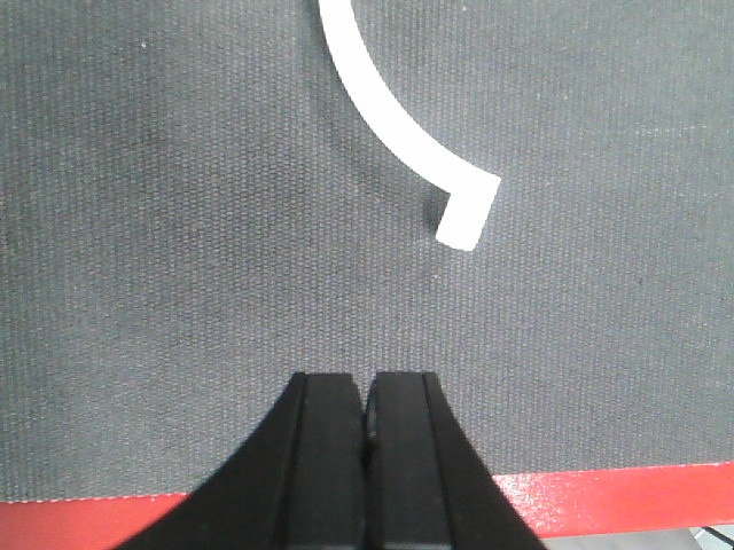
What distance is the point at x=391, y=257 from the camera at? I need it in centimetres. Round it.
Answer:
20
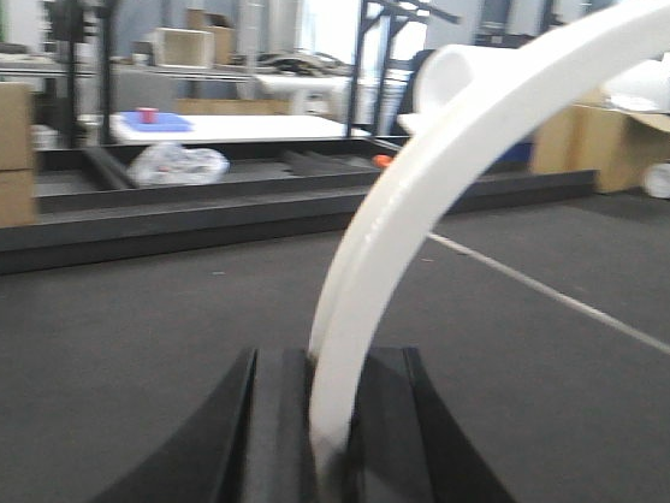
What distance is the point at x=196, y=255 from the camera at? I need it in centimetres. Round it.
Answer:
106
